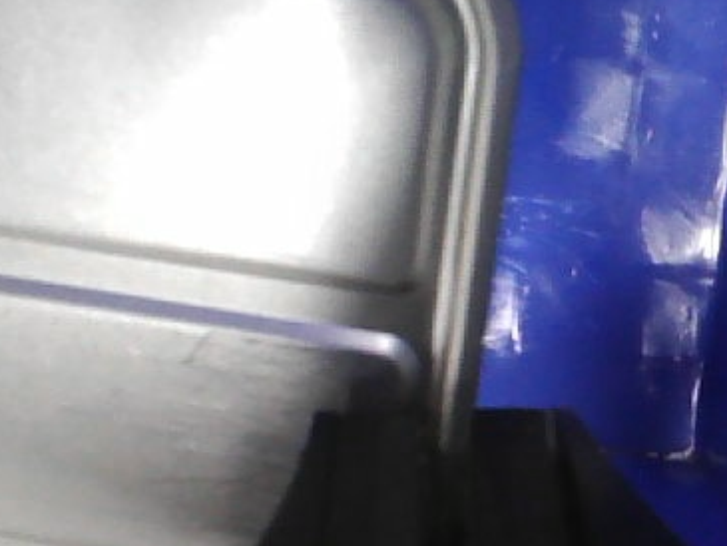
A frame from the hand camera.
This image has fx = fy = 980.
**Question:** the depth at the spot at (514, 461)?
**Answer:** 101 millimeters

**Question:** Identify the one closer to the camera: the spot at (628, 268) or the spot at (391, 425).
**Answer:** The spot at (391, 425)

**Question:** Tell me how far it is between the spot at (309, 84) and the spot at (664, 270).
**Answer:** 205 millimeters

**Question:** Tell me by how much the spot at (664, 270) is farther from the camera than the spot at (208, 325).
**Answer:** 171 millimeters

